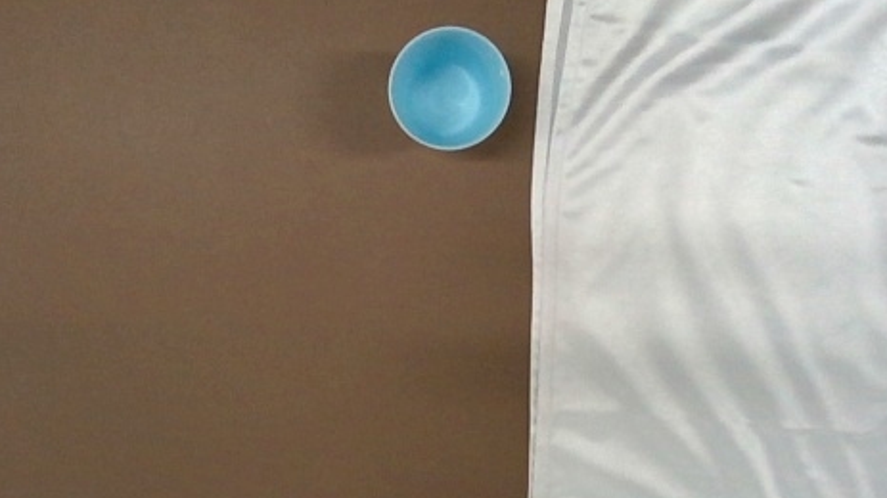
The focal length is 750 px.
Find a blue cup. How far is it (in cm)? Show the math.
Pixel: (449, 79)
Edge pixels: (450, 27), (450, 150)
Size in pixels = 150 - 27 = 123 px
Actual size ≈ 8.3 cm
Depth = focal length · actual size / size in pixels = 750 · 8.3 / 123 = 50.6 cm
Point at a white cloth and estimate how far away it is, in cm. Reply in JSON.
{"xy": [773, 161], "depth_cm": 54.8}
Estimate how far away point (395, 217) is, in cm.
56.3
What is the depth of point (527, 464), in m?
0.586
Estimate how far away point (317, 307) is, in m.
0.573
